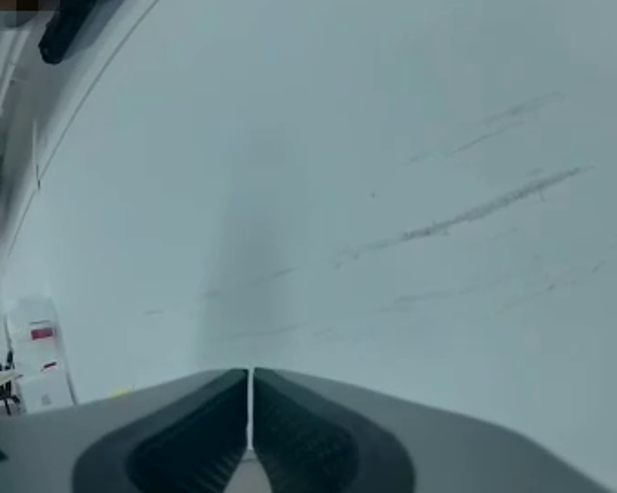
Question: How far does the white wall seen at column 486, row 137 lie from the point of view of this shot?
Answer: Approximately 14.3 inches.

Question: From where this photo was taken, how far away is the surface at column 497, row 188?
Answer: Approximately 14.3 inches.

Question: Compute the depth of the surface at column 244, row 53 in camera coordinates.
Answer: Approximately 20.6 inches.

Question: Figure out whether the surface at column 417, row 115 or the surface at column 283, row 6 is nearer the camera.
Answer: The surface at column 417, row 115.

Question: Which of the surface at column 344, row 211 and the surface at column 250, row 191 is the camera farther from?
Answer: The surface at column 250, row 191.

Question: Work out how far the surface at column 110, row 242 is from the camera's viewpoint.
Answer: Approximately 30.6 inches.

